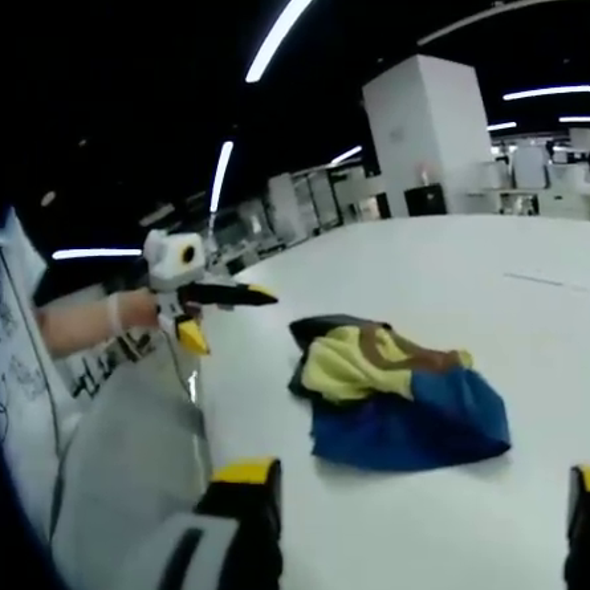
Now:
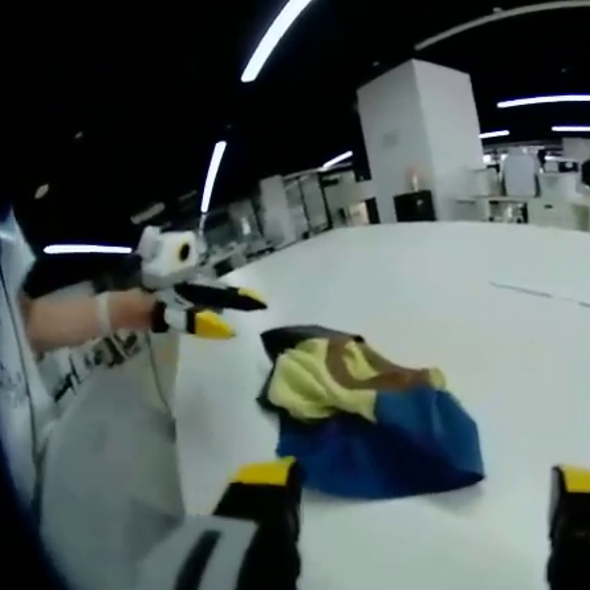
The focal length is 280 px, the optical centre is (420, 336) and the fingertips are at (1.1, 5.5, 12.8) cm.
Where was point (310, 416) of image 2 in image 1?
[346, 398]
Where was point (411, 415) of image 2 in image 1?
[445, 392]
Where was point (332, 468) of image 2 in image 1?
[368, 445]
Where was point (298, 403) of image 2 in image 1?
[333, 386]
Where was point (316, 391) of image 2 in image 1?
[351, 374]
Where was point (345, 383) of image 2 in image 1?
[379, 366]
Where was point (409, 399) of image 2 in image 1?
[441, 378]
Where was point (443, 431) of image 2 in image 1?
[475, 405]
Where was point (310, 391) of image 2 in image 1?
[346, 375]
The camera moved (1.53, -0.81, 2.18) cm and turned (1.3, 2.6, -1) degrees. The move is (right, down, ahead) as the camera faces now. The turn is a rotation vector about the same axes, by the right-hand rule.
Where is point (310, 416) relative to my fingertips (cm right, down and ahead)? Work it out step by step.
Same point in image 1: (346, 398)
Lens distortion: too large to triangulate
Estimated depth: about 23.7 cm
Right of the camera: about -10.1 cm
Down from the camera: about 7.4 cm
Offset = (right, down, depth) - fingertips = (-10.1, 7.4, 23.7) - (1.1, 5.5, 12.8) = (-11.2, 1.9, 10.9) cm
Is that point where the fingertips would close? no
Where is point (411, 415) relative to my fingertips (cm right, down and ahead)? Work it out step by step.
Same point in image 1: (445, 392)
Lens distortion: small
Corrected for the turn = (445, 392) rotated by (-1.3, -2.6, 1) degrees = (431, 399)
Parallax in x = 431 - 411 = 20 px
Pixels from centre = 431 - 420 = 11 px
Depth = (focal length * move right - pixels from centre * move ahead) / parallax = (280 * 1.53 - 11 * 2.18) / 20 = (428.4 - 23.98) / 20 = 404.42 / 20 = 20.2 cm
Right of the camera: about -0.6 cm
Down from the camera: about 5.9 cm
Offset = (right, down, depth) - fingertips = (-0.6, 5.9, 20.2) - (1.1, 5.5, 12.8) = (-1.7, 0.4, 7.4) cm
Is that point where the fingertips would close? no
